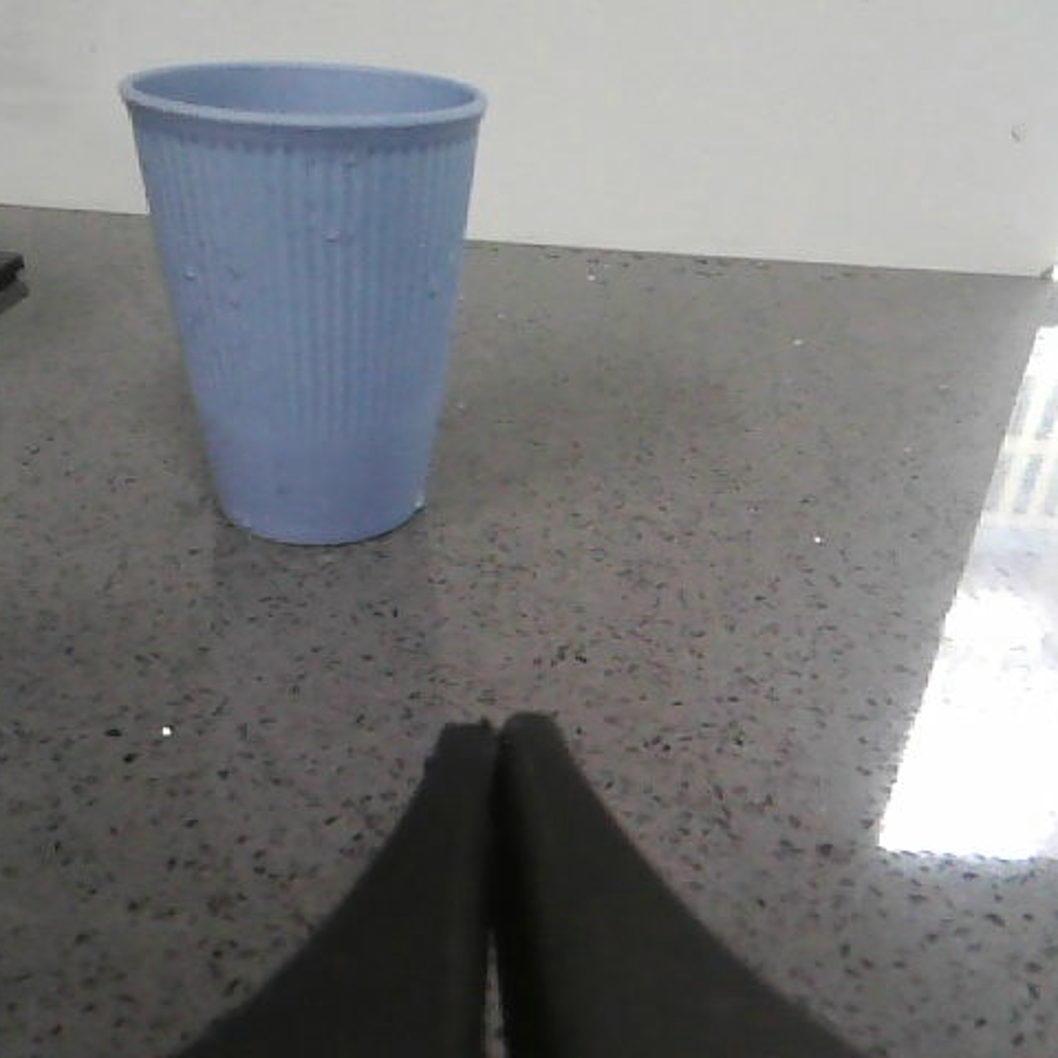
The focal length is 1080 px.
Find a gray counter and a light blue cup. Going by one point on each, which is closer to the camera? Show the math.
Gray counter: pixel (719, 574), depth ≈ 27.8 cm
Light blue cup: pixel (311, 298), depth ≈ 23.6 cm
Depths: 23.6 < 27.8
Closer to the camera: light blue cup
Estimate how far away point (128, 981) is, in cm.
16.6
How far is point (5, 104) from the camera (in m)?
0.53
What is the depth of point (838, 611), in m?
0.27
